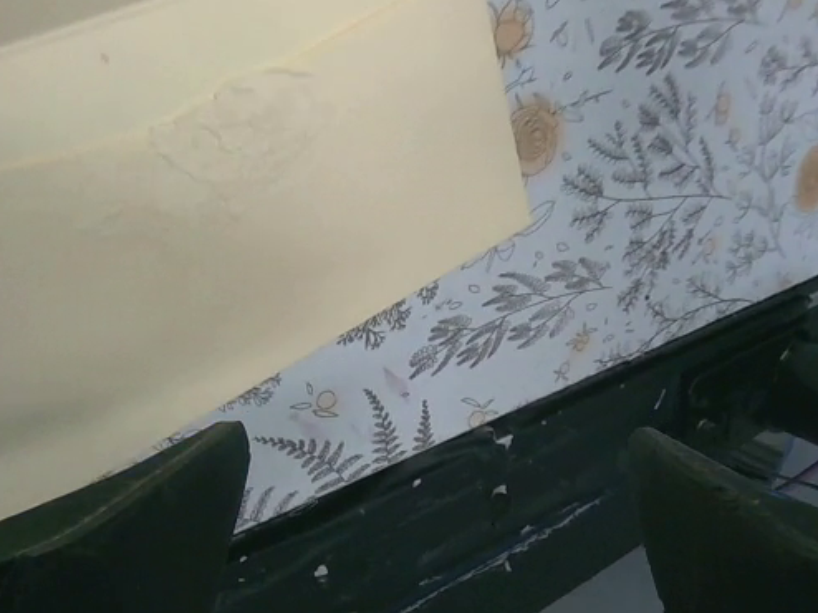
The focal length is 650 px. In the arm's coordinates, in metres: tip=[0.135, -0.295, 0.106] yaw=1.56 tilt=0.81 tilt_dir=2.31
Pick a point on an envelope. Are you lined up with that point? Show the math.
Envelope: at (139, 250)
Where the gripper would land, going straight down: (276, 344)
Offset right in the image ≈ -0.038 m
Offset up in the image ≈ 0.036 m
Image right, in the arm's axes = (cos(yaw), sin(yaw)) = (cos(1.56), sin(1.56)) = (0.011, 1.000)
Image up, in the arm's axes = (-sin(yaw), cos(yaw)) = (-1.000, 0.011)
Move = offset right · image right + offset up · image up = -0.038 · (0.011, 1.000) + 0.036 · (-1.000, 0.011) = (-0.036, -0.038) m
Goal = tip + move = (0.135, -0.295) + (-0.036, -0.038) = (0.099, -0.333) m
Distance to move = √((-0.036)² + (-0.038)²) = 0.052 m
Lined up (within 0.02 m)? 0.052 ≥ 0.02, so no
